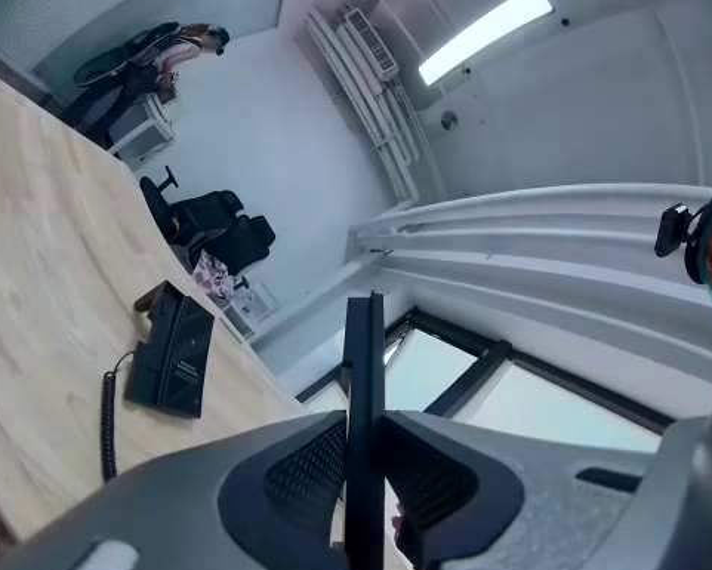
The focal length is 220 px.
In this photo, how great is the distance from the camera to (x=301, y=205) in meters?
2.54

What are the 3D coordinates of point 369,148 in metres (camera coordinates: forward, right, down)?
(2.767, 0.160, -1.819)

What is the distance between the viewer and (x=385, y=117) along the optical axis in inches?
88.89

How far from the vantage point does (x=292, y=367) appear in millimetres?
1638

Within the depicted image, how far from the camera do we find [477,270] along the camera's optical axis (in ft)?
4.61

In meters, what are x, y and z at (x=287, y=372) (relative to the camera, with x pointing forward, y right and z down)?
(1.629, -0.536, 0.672)

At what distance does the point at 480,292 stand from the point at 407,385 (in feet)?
2.91

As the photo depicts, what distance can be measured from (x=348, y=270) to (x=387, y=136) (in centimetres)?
158.9

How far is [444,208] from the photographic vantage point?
130.4 centimetres

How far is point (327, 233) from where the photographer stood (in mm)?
2723

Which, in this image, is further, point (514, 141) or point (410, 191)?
point (410, 191)

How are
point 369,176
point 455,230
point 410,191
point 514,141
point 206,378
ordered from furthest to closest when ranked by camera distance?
1. point 369,176
2. point 410,191
3. point 514,141
4. point 455,230
5. point 206,378

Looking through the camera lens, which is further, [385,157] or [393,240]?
[385,157]

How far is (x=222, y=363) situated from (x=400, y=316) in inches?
63.07

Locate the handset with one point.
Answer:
[366,419]

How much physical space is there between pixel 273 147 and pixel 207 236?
1241mm

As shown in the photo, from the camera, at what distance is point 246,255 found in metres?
2.26

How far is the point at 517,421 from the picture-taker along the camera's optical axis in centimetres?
84.2
